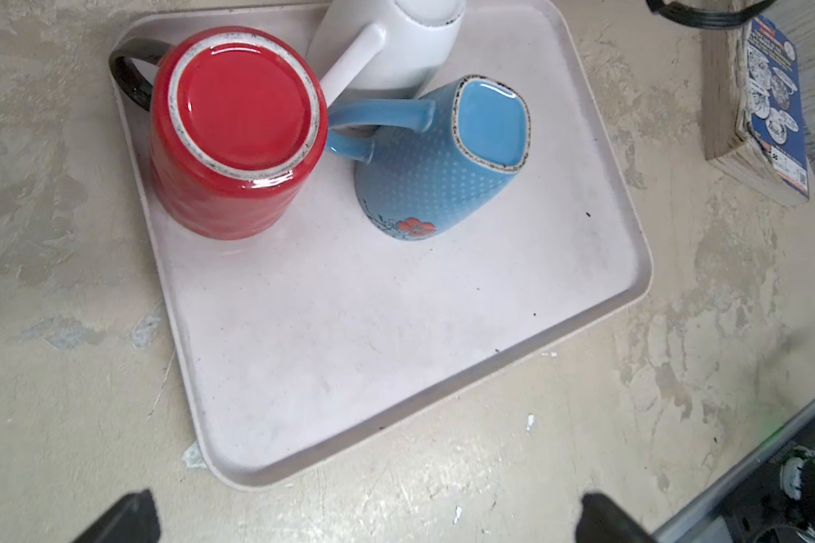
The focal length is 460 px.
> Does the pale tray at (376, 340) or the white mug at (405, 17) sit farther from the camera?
pale tray
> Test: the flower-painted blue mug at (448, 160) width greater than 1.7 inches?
yes
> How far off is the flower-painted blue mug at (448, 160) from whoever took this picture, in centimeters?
24.3
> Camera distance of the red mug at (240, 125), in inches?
8.0
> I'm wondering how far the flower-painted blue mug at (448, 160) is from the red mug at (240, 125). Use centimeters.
10.6
